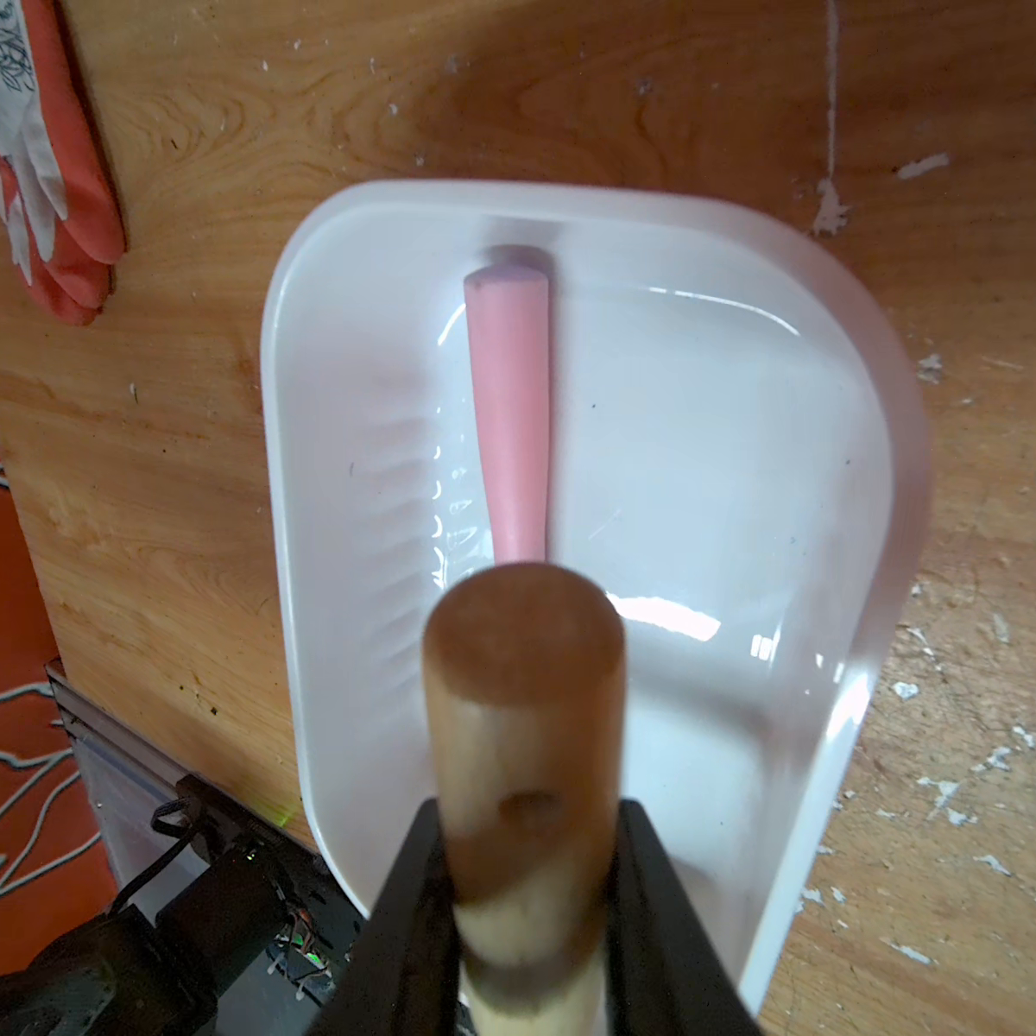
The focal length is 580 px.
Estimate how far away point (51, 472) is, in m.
0.41
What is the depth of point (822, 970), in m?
0.21
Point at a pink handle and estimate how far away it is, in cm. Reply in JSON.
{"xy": [508, 293], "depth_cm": 16.8}
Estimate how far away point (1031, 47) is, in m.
0.12
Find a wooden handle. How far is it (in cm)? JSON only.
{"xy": [532, 940], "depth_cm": 7.0}
